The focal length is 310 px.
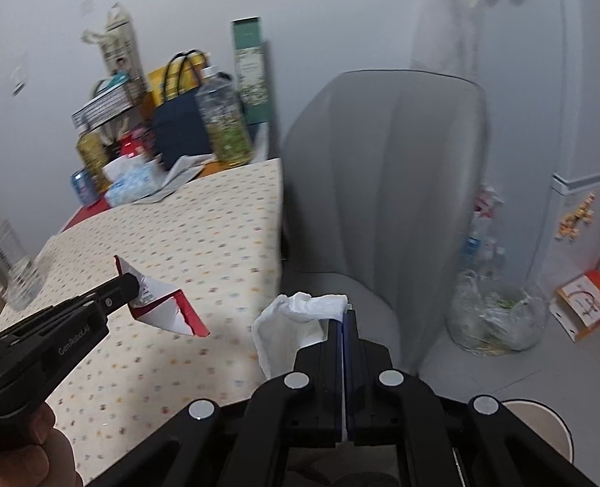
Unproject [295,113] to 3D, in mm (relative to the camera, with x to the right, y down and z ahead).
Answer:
(-24, -455, 1008)

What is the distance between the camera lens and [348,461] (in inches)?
29.10

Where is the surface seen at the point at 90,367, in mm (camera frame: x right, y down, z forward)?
(-265, 151, 292)

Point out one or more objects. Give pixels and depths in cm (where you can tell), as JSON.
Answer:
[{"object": "white fridge", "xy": [582, 73]}, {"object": "crumpled white tissue", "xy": [298, 323], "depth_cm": 13.6}, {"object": "clear plastic trash bag", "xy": [495, 315]}, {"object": "orange box", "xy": [587, 303], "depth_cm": 73.7}, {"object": "grey chair", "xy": [387, 177], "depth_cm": 53.6}]

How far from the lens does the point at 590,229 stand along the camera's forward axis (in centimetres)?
68.6

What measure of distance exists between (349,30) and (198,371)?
1037 mm

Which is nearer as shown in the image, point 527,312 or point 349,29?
point 527,312

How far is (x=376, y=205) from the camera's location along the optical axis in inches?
23.02

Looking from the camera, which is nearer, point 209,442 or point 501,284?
point 209,442

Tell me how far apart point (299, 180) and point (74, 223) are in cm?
67.1

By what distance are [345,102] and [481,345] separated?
0.861 meters

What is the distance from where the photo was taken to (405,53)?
879 millimetres

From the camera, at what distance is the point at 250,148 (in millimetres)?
670

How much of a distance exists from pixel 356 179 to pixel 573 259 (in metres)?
0.877

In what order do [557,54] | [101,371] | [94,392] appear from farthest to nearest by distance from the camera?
[557,54]
[101,371]
[94,392]

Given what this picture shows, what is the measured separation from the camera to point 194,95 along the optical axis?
653 mm

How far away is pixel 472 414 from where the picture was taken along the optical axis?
0.057 m

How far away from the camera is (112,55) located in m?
0.740
